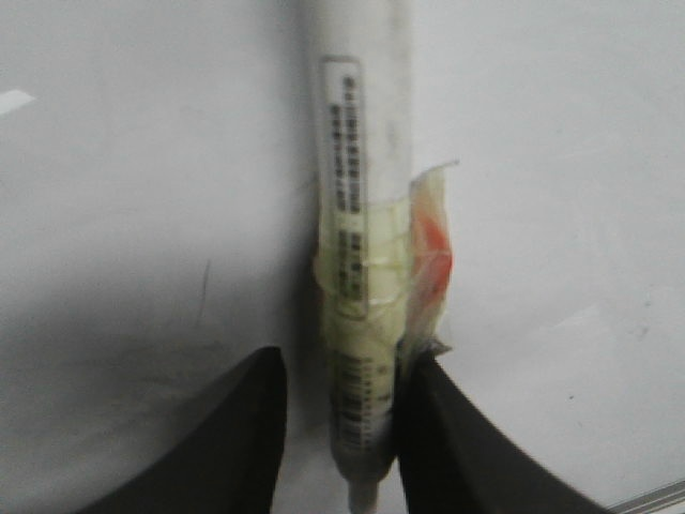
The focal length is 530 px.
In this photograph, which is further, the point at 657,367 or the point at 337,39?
the point at 657,367

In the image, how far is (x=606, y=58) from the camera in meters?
0.103

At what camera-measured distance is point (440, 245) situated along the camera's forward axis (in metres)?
0.112

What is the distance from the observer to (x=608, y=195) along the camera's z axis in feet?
0.384

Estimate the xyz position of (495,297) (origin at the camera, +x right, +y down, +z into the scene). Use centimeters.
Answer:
(3.6, 1.5, 12.5)

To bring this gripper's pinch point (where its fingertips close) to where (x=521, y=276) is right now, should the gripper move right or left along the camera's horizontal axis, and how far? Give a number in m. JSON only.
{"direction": "right", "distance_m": 0.042}

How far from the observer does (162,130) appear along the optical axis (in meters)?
0.096

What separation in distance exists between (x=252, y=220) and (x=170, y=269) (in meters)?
0.020

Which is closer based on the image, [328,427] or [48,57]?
[48,57]

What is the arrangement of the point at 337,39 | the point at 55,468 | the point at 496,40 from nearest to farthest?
the point at 337,39, the point at 496,40, the point at 55,468

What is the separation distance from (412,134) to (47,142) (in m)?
0.066

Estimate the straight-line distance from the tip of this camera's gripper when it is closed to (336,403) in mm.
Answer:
15

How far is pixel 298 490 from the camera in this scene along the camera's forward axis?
0.471ft

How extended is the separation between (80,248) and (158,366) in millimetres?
32

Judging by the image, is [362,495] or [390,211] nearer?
[390,211]

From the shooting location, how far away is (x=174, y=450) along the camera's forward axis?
7.5cm

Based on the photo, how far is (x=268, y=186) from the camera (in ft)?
0.339

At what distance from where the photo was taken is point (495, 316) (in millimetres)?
128

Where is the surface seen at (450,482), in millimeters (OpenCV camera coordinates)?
(14, 33, 72)

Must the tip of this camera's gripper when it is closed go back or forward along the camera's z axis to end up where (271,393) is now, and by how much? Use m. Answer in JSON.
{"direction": "back", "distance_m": 0.024}

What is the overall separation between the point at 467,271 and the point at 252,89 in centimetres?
6.2

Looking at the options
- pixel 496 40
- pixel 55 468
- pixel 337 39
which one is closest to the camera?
pixel 337 39

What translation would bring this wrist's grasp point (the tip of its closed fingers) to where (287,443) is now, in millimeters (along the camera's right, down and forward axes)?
(-14, 20, 18)

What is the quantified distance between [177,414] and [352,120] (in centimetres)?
8.4

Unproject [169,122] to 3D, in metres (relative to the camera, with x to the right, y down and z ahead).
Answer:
(-0.031, -0.020, 0.095)

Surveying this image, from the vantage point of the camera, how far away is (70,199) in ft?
0.325

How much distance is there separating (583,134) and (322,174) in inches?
2.29
